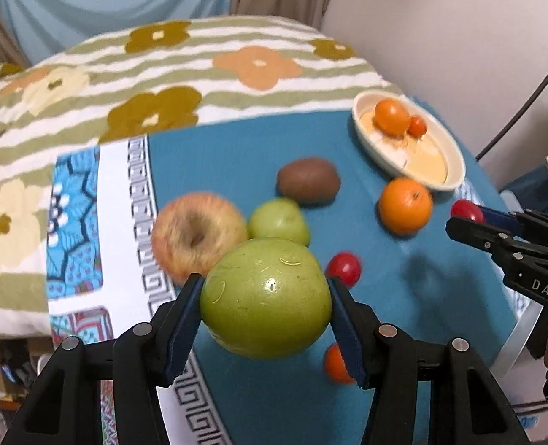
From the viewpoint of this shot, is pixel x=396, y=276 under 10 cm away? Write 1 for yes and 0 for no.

0

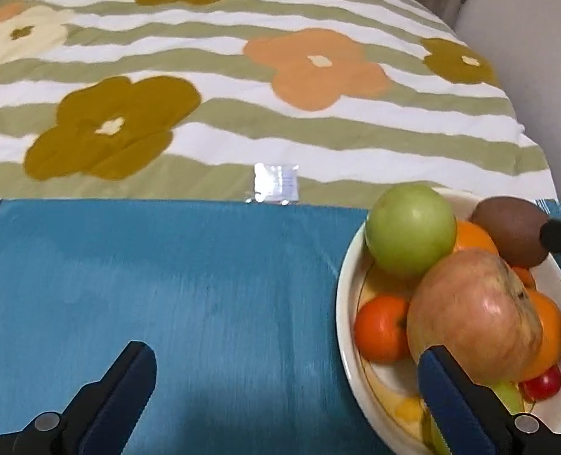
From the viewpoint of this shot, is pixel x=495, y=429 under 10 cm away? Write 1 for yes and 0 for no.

1

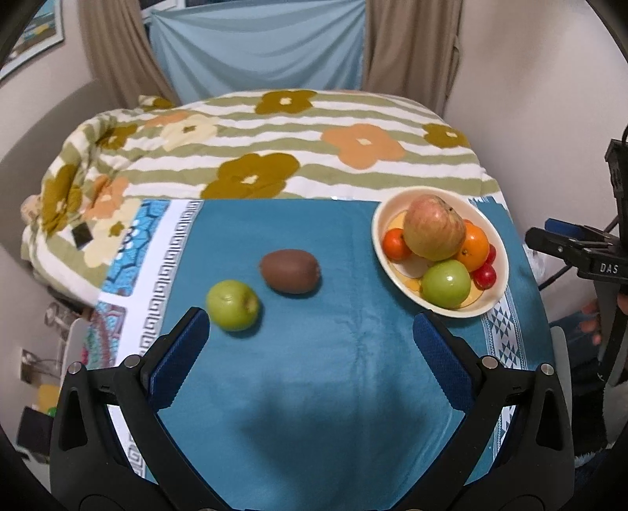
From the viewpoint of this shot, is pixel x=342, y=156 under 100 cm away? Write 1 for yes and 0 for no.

1

